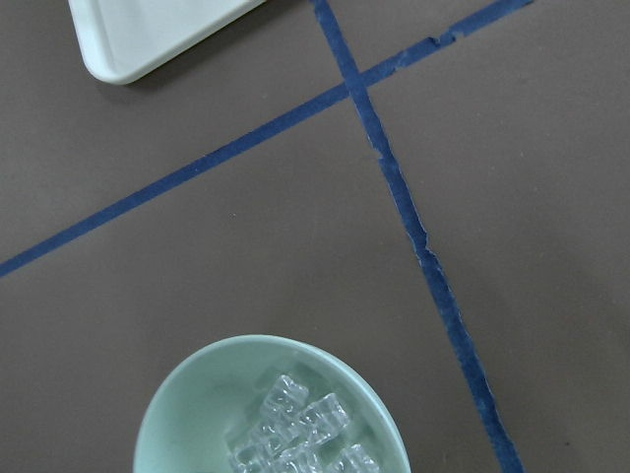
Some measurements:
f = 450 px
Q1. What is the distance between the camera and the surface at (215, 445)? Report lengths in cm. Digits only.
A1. 24.6

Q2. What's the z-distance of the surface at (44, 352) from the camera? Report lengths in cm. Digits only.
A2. 31.1

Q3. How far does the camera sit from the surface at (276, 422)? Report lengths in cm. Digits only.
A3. 24.2

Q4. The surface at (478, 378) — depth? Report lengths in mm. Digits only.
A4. 223

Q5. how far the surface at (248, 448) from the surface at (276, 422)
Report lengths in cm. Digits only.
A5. 2.3

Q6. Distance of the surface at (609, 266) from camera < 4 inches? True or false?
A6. False

